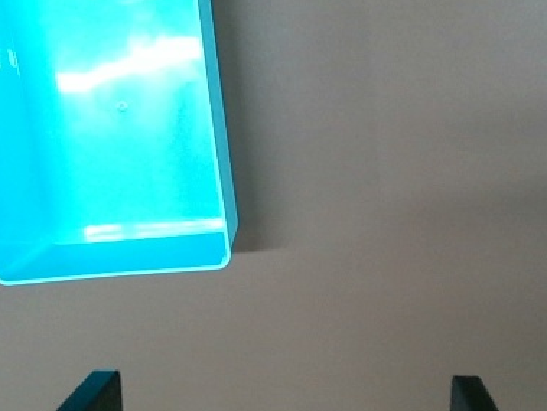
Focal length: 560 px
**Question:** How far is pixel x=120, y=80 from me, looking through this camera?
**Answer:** 62.0cm.

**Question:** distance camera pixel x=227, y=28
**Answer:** 59.4cm.

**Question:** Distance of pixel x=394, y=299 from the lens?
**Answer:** 64.0cm.

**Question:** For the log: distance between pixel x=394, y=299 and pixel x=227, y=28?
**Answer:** 35.4cm.

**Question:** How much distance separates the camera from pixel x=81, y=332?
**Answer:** 69.2cm.

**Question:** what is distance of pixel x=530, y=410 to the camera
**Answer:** 65.2cm.

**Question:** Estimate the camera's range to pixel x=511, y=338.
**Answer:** 63.4cm.

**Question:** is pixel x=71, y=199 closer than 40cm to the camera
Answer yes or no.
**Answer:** No.

